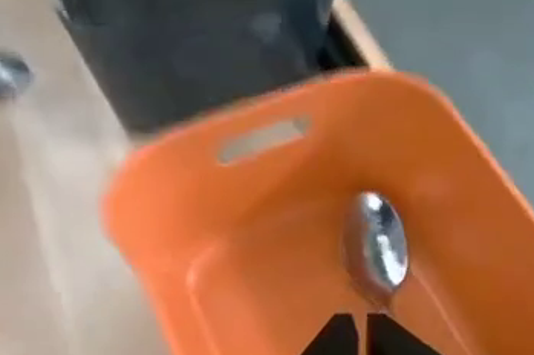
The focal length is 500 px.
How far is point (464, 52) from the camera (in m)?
1.517
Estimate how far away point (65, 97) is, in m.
0.290
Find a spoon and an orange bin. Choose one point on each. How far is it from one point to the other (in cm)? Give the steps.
Spoon: at (375, 244), depth ≈ 23.9 cm
Orange bin: at (230, 196), depth ≈ 23.0 cm
Difference in the image plane ≈ 7.2 cm
Depth difference = 23.9 - 23.0 = 0.9 cm
Total distance = √(difference in the image plane² + depth difference²) = √(7.2² + 0.9²) = 7.3 cm
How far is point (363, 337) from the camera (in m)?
0.225
